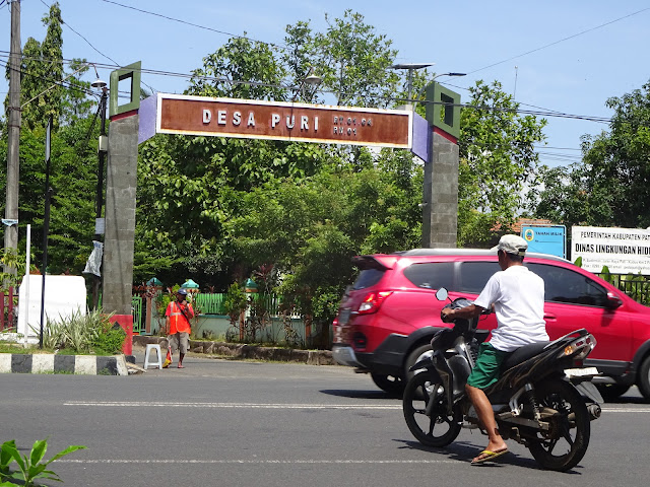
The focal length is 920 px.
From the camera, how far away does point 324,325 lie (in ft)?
72.9

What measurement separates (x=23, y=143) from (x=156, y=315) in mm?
11960

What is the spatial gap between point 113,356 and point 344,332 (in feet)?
14.9

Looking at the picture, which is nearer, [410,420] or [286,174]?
[410,420]

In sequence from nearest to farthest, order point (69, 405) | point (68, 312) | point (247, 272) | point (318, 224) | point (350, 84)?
point (69, 405) < point (68, 312) < point (318, 224) < point (247, 272) < point (350, 84)

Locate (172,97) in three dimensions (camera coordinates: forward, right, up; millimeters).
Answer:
(19297, -3196, 3047)

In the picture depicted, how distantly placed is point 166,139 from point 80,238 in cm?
500

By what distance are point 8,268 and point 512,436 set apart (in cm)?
2067

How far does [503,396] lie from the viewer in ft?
22.2

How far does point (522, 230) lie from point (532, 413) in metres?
17.1

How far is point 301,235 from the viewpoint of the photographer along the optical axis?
22.7m

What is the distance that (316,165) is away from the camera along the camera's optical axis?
31875mm

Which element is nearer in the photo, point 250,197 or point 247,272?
point 250,197

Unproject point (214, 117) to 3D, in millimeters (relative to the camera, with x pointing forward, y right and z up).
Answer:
(19562, -2336, 2680)

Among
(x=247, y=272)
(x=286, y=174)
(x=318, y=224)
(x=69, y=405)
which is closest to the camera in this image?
(x=69, y=405)

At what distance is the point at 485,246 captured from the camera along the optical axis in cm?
2762

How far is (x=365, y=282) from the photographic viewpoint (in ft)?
39.1

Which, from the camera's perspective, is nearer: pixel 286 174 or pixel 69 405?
pixel 69 405

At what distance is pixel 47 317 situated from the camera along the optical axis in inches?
625

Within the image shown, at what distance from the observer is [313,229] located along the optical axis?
2247cm

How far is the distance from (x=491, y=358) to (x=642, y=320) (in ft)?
19.8

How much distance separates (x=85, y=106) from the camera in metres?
56.1

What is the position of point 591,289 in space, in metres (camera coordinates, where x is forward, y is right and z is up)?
(12.06, 3.48, -0.60)
